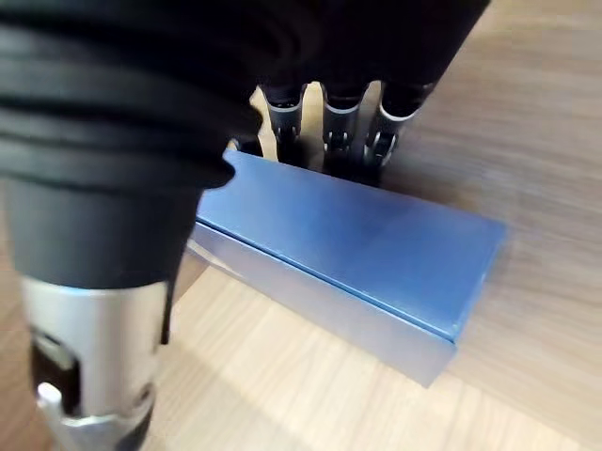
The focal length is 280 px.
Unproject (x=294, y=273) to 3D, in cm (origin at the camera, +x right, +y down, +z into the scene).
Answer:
(0.1, 1.6, 11.8)

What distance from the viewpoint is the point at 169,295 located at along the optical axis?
0.224 ft

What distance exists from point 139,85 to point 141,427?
81mm

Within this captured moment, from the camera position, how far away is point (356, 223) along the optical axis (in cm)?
11.8

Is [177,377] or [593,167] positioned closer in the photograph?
[593,167]

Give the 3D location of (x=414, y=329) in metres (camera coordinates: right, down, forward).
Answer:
(0.041, 0.032, 0.096)

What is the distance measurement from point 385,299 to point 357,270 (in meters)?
0.014

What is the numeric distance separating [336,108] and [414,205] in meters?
0.052

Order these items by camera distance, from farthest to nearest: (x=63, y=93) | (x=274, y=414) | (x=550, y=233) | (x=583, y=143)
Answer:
(x=274, y=414) → (x=550, y=233) → (x=583, y=143) → (x=63, y=93)

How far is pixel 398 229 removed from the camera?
0.372 feet

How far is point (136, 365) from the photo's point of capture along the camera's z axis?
6.2 cm

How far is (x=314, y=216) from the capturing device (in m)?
0.122

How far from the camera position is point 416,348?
108 millimetres

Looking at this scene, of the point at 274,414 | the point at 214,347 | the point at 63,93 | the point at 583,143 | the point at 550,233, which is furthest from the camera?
the point at 214,347

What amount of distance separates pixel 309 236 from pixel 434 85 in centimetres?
6.6

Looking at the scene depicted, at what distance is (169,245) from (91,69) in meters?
0.033

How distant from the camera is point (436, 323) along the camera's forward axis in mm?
92

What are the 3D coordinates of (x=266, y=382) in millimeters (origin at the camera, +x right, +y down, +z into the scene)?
(-34, 187, 360)

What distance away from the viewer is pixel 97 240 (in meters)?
0.052

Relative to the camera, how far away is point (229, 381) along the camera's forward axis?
1.247 ft

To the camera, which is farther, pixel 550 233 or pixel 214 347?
pixel 214 347

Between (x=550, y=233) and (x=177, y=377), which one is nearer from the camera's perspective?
(x=550, y=233)

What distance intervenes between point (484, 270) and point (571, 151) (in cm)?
4.4
